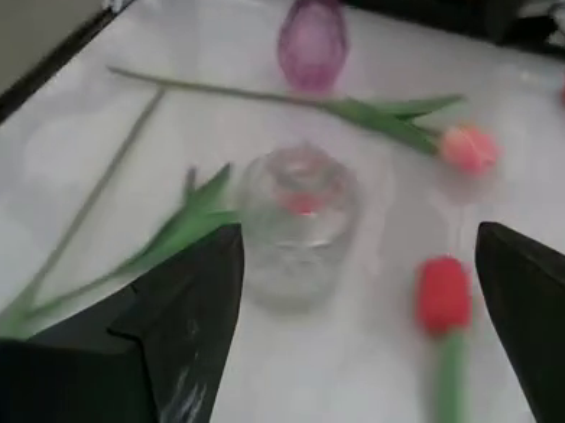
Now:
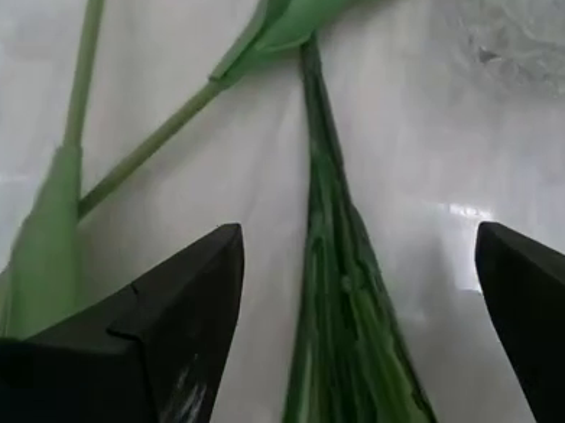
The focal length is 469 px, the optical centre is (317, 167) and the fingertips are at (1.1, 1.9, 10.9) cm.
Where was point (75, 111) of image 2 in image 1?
[50, 260]
